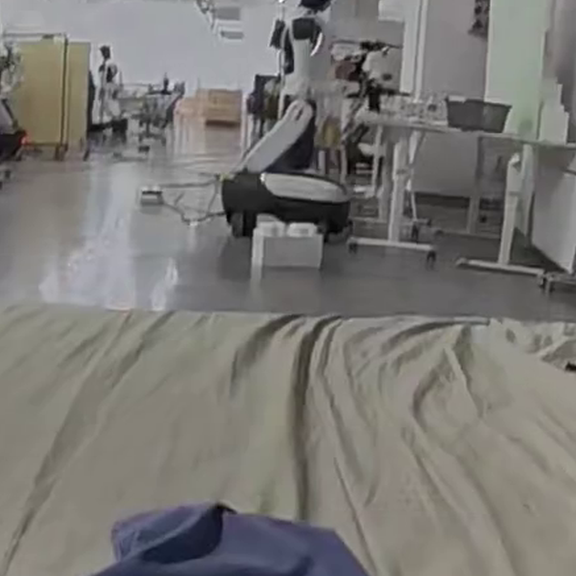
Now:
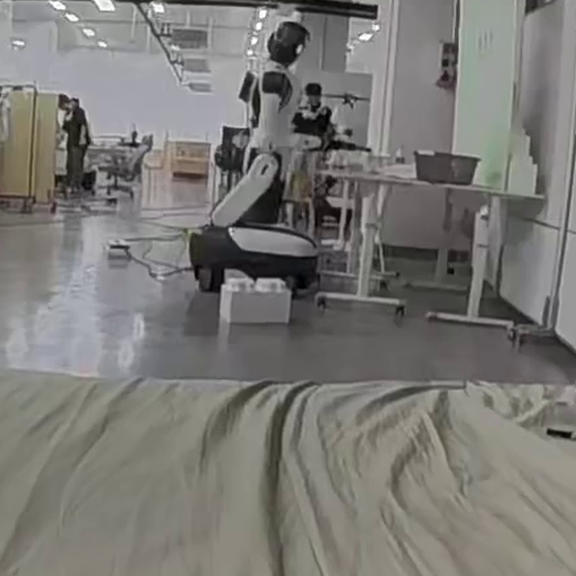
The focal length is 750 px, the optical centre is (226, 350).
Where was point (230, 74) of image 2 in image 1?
[261, 21]
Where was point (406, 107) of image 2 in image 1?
[439, 54]
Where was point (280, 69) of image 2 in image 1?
[310, 15]
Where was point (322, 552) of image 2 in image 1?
[344, 466]
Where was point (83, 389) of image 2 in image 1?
[118, 320]
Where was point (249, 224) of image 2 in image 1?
[281, 170]
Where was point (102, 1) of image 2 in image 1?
out of view
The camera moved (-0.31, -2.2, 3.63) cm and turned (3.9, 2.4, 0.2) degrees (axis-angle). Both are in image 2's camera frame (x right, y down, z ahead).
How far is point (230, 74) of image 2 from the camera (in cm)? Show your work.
Same point in image 1: (261, 21)
Lens distortion: too large to triangulate
Depth by eye ≈ 675.6 cm
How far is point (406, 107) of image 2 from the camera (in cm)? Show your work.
Same point in image 1: (439, 54)
Lens distortion: too large to triangulate
Depth by eye ≈ 550.2 cm
